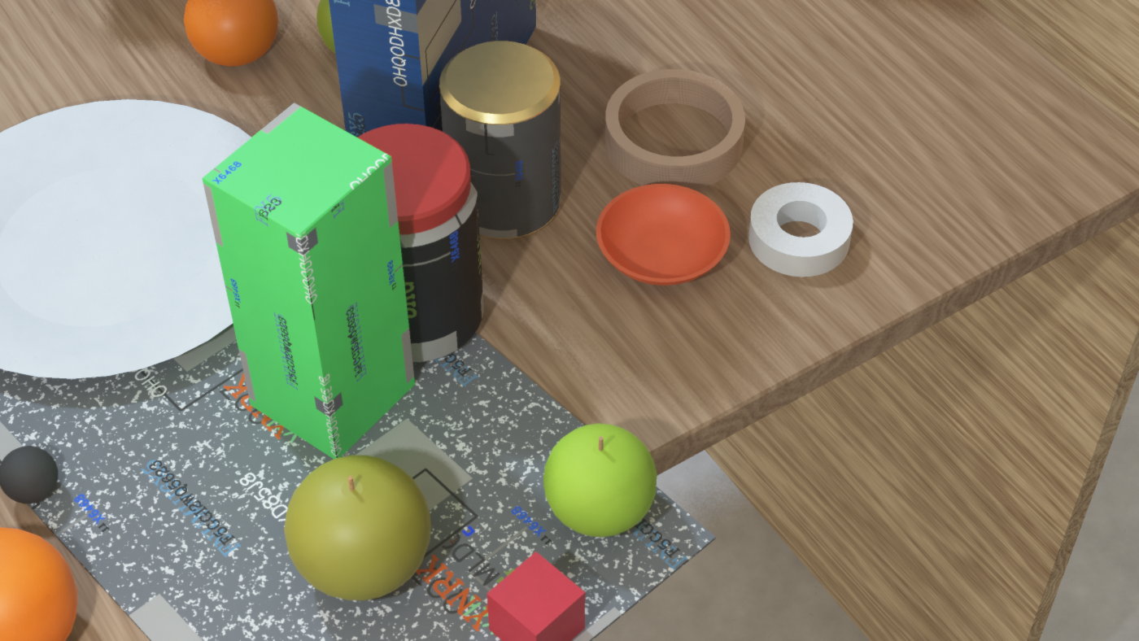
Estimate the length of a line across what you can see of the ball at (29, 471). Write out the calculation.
Physical span: about 3.2 cm
Opposite edges: (29, 446), (29, 503)
Span in pixels = 503 - 446 = 57 px
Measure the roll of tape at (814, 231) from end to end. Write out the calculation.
Physical span: about 6.3 cm
Opposite edges: (750, 224), (850, 235)
Span in pixels = sqrt((850 - 750)^2 + (235 - 224)^2) = 101 px
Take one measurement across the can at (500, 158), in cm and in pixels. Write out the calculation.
Physical span: about 12.6 cm
Opposite edges: (499, 41), (501, 238)
Span in pixels = sqrt((501 - 499)^2 + (238 - 41)^2) = 197 px
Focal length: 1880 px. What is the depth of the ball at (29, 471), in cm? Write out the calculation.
Depth = focal length * physical span / span in pixels = 1880 * 3.2 / 57 = 105.5 cm
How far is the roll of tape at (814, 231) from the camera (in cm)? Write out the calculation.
Depth = focal length * physical span / span in pixels = 1880 * 6.3 / 101 = 117.3 cm
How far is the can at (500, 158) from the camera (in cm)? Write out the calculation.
Depth = focal length * physical span / span in pixels = 1880 * 12.6 / 197 = 120.2 cm
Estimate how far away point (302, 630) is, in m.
1.023
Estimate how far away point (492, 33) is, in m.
1.249
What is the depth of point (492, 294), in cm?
118.2
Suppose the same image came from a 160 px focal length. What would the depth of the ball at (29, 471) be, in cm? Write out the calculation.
Depth = focal length * physical span / span in pixels = 160 * 3.2 / 57 = 9.0 cm
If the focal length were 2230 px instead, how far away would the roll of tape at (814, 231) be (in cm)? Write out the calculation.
Depth = focal length * physical span / span in pixels = 2230 * 6.3 / 101 = 139.1 cm
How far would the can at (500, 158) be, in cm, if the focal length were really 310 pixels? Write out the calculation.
Depth = focal length * physical span / span in pixels = 310 * 12.6 / 197 = 19.8 cm
